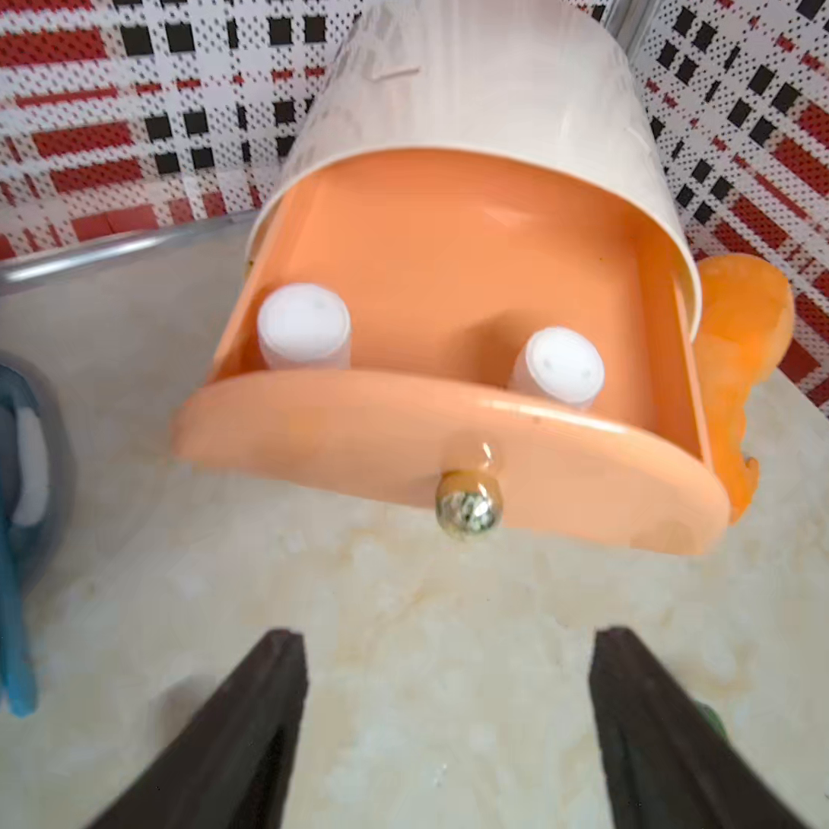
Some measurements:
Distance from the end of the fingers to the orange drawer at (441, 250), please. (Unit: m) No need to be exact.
0.20 meters.
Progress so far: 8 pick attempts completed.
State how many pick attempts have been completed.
8 pick attempts have been completed.
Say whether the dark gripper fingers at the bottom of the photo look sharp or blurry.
The gripper fingers look blurry.
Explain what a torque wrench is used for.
A torque wrench is used to tighten a bolt or nut to a specific torque.
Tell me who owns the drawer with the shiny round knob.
I can't tell who owns it from a photo.
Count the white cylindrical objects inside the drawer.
There are two white cylindrical objects in the drawer.
